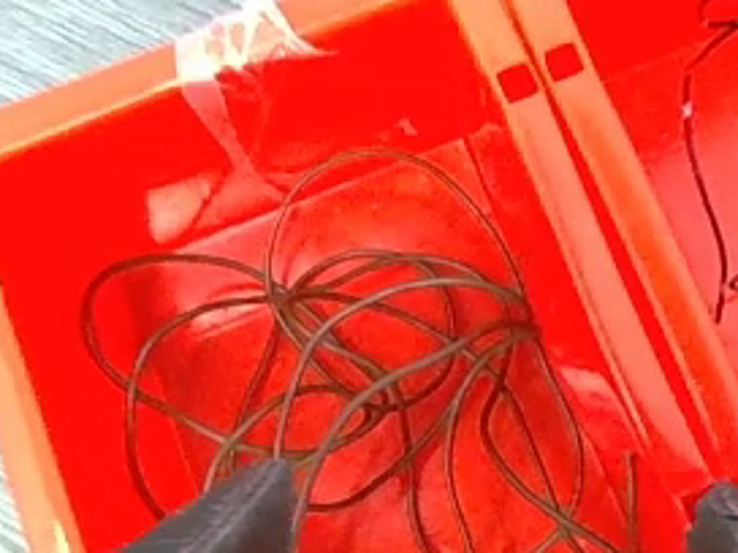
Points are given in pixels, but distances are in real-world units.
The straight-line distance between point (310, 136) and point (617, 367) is 97mm.
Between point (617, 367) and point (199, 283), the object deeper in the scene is point (199, 283).
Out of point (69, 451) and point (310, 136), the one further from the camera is point (310, 136).
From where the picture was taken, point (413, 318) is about 268mm away.
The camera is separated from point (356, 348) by 271mm.
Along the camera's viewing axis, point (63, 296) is 241mm out.
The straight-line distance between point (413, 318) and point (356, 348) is 17mm.
